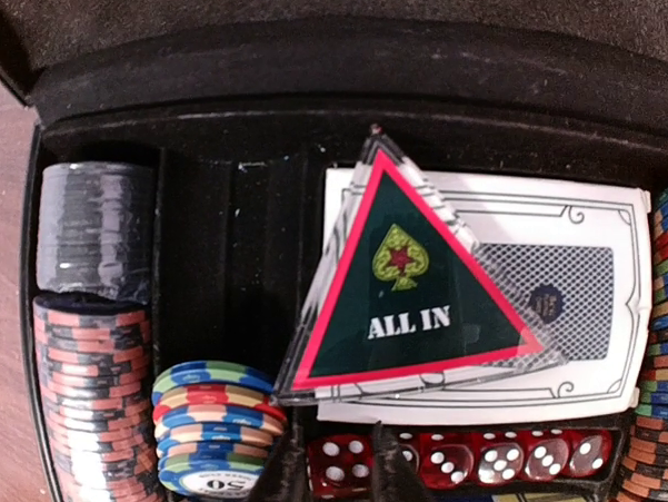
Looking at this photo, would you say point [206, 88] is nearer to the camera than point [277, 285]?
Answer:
yep
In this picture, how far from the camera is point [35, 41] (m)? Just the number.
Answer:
0.076
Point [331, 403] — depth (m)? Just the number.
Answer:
0.091
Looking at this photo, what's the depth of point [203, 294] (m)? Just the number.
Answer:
0.110
